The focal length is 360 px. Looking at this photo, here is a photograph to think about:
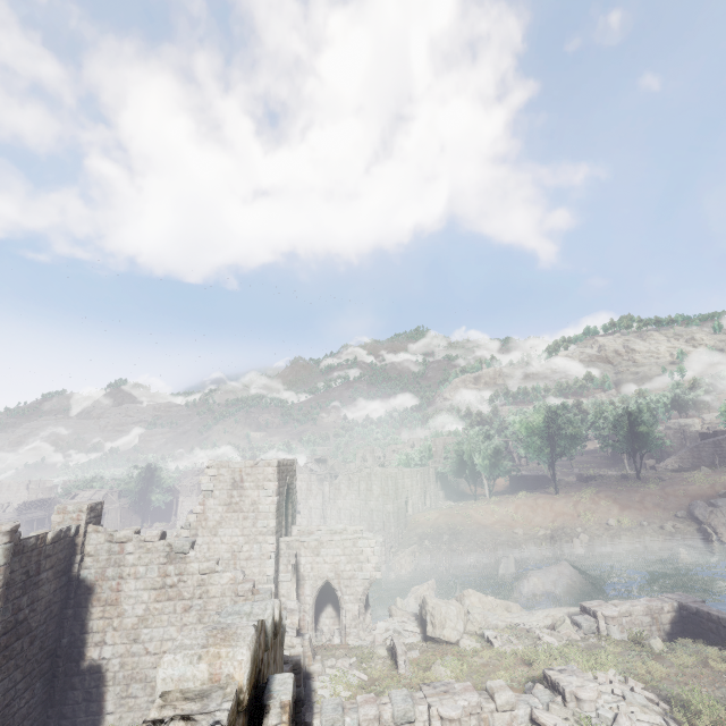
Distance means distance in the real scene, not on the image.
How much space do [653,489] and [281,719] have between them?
55587mm

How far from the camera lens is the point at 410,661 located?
16.5 metres

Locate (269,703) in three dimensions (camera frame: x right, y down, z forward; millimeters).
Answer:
(-1029, 3749, 3992)

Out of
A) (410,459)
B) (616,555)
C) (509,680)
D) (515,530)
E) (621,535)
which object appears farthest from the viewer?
(410,459)

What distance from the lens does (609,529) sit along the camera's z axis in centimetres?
4103

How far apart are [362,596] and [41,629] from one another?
14.4m

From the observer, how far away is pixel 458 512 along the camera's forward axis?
49.1m

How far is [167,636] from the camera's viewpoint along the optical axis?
15.1 m

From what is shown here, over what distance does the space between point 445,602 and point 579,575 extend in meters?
19.0

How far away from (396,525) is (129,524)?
2542 inches

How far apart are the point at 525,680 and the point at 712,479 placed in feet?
147

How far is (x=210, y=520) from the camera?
21.0m

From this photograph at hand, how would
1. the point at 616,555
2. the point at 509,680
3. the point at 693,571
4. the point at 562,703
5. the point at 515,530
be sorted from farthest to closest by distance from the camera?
the point at 515,530 > the point at 616,555 > the point at 693,571 > the point at 509,680 > the point at 562,703

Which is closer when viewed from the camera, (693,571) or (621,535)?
(693,571)

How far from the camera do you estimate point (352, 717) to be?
11.3m

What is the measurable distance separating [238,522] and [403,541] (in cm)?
3100

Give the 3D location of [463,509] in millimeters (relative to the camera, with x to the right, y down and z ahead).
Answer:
(13655, 19981, 49375)

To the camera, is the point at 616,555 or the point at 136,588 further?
the point at 616,555

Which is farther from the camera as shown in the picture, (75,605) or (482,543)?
(482,543)

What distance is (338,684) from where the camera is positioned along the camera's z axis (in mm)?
15078

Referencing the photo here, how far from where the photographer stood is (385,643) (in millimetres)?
19203

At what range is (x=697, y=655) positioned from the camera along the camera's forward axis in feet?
47.9

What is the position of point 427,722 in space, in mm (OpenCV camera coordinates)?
(2036, 11405, 11531)
